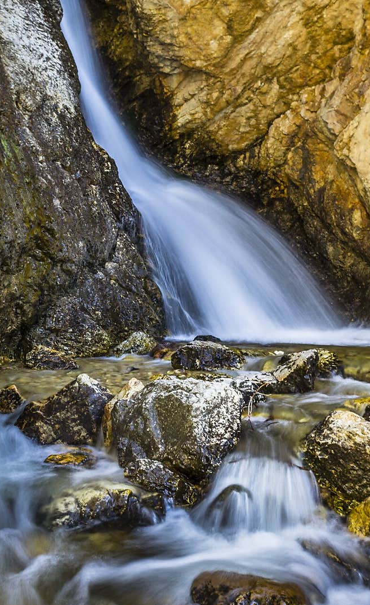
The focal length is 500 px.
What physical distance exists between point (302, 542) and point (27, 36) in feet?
22.1

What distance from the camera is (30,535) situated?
10.4 feet

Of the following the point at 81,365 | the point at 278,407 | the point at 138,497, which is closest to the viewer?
the point at 138,497

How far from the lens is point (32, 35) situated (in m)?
6.73

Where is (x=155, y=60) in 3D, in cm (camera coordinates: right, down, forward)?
(-49, -408, 840)

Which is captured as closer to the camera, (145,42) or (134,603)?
(134,603)

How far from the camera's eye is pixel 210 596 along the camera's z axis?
2575 millimetres

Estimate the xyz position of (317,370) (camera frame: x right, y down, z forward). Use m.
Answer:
(1.34, 0.68, 5.01)

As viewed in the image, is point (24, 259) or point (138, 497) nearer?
point (138, 497)

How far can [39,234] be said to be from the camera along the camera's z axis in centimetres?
589

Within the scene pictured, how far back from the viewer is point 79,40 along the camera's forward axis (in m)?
9.22

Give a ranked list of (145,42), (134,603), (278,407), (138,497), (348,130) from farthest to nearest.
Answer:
1. (145,42)
2. (348,130)
3. (278,407)
4. (138,497)
5. (134,603)

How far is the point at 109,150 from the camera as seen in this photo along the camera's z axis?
879 cm

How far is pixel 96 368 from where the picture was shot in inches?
213

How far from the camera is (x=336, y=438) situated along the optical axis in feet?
11.0

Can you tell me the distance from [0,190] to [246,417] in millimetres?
3610

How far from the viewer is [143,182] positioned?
29.0 ft

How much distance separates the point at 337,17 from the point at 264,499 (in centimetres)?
679

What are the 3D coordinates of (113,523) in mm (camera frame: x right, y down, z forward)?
(-439, 1361, 3173)

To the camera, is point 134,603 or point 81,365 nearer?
point 134,603

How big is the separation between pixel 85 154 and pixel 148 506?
5.01 meters

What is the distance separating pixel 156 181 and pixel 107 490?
674 cm

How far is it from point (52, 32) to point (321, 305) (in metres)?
5.72
